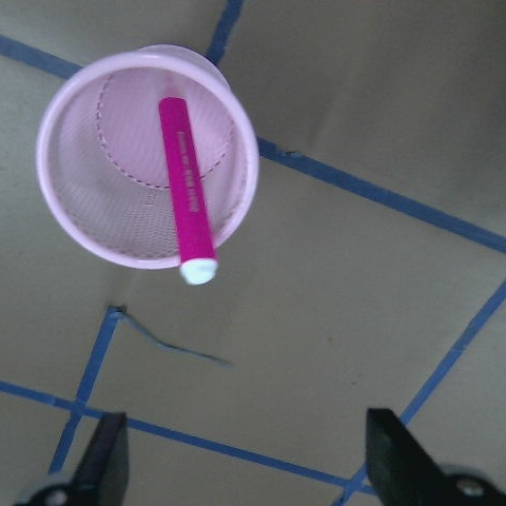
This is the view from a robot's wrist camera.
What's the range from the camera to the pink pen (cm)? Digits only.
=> 20
